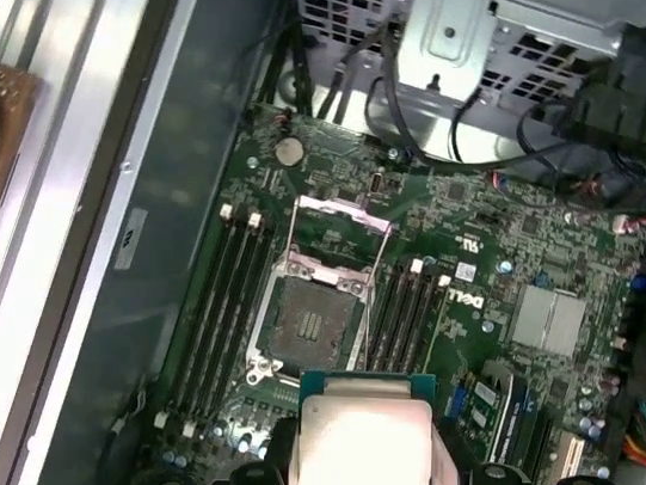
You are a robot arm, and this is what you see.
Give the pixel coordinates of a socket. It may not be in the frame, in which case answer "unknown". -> (307, 323)
